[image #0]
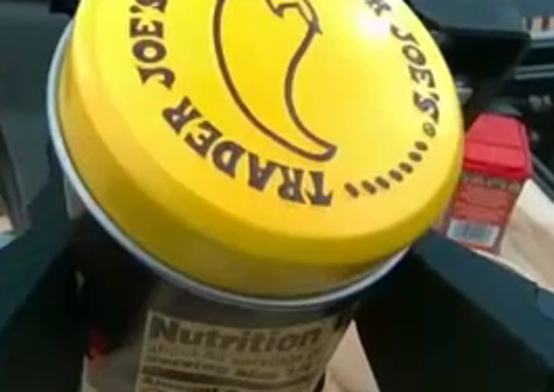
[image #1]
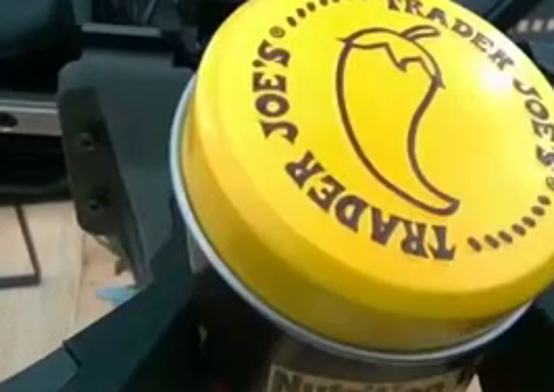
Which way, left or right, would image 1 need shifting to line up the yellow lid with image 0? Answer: left
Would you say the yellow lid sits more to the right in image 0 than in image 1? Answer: no
